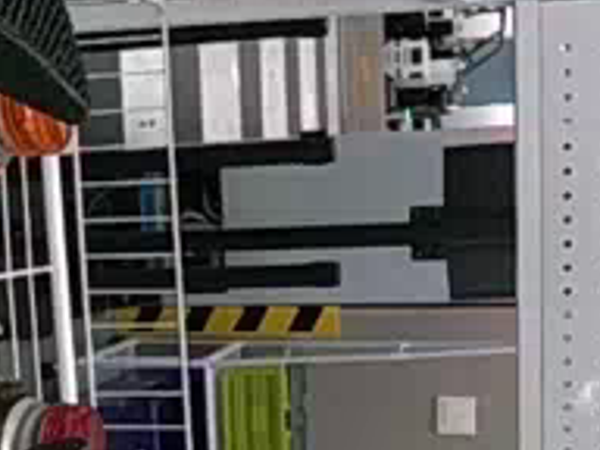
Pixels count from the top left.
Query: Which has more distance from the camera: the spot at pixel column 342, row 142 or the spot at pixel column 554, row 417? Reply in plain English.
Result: Ranking the spot at pixel column 554, row 417 and the spot at pixel column 342, row 142 by depth, the farther comes out as the spot at pixel column 342, row 142.
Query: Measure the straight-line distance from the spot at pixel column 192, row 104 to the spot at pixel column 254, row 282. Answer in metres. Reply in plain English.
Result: The straight-line distance between the spot at pixel column 192, row 104 and the spot at pixel column 254, row 282 is 0.50 metres.
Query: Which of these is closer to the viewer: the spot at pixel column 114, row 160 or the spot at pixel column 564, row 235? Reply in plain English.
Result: Of the spot at pixel column 114, row 160 and the spot at pixel column 564, row 235, nearest the camera position is the spot at pixel column 564, row 235.
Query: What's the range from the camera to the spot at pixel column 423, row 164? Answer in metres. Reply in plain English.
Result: The estimated depth of the spot at pixel column 423, row 164 from the camera is 2.12 metres.
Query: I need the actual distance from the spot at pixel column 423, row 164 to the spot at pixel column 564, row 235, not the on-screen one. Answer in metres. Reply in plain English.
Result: Measured in 3D, the distance from the spot at pixel column 423, row 164 to the spot at pixel column 564, row 235 is 1.71 metres.
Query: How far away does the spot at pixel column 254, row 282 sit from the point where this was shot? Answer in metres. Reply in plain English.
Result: Measured from the camera, the spot at pixel column 254, row 282 is 1.74 metres away.
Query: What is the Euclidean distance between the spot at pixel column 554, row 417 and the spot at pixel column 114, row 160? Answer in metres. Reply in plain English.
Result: As the crow flies, the spot at pixel column 554, row 417 to the spot at pixel column 114, row 160 is 1.56 metres.
